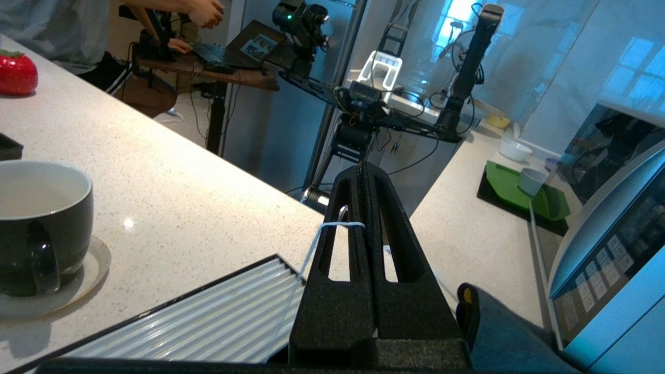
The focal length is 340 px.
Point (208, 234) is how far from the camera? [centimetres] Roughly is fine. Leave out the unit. 42
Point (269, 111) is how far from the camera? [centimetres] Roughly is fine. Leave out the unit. 179
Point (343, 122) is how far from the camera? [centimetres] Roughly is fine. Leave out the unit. 131
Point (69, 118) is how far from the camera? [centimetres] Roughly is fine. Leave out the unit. 57
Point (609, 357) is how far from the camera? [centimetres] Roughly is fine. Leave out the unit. 35
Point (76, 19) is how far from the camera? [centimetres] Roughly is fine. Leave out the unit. 111
